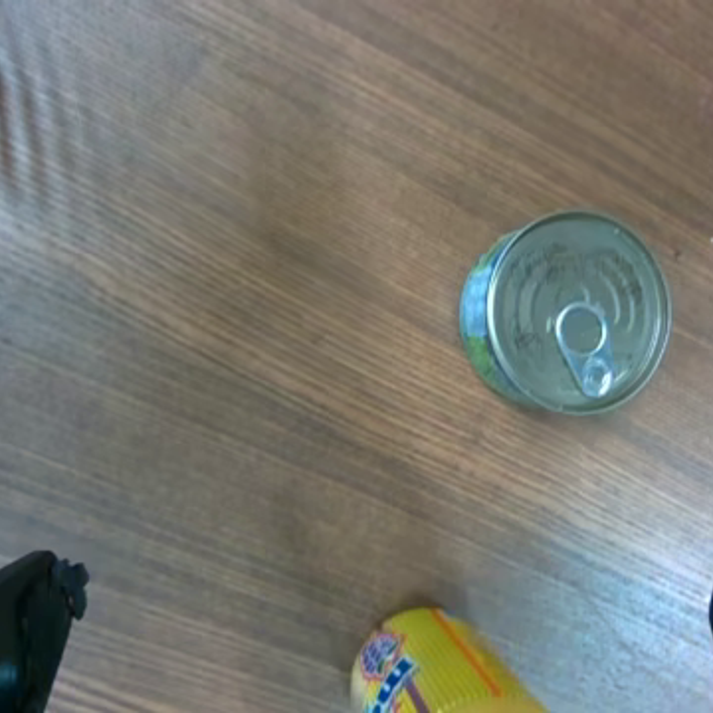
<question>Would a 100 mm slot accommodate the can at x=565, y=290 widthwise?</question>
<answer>yes</answer>
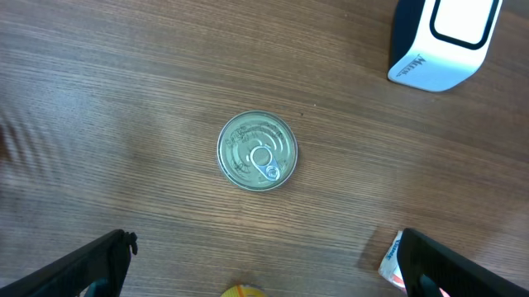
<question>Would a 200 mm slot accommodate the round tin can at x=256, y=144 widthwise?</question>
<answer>yes</answer>
